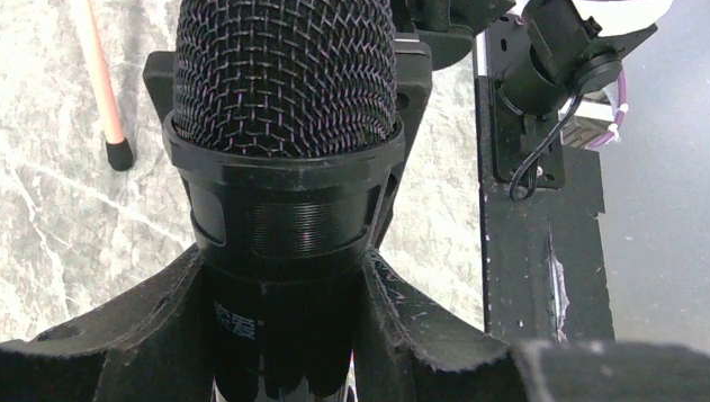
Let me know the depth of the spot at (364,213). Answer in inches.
4.3 in

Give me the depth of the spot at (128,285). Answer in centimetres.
36.9 cm

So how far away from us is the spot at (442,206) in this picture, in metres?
0.456 m

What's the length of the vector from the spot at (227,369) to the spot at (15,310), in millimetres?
312 mm

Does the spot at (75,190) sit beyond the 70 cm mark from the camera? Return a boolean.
false

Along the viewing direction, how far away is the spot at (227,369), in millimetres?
127 mm

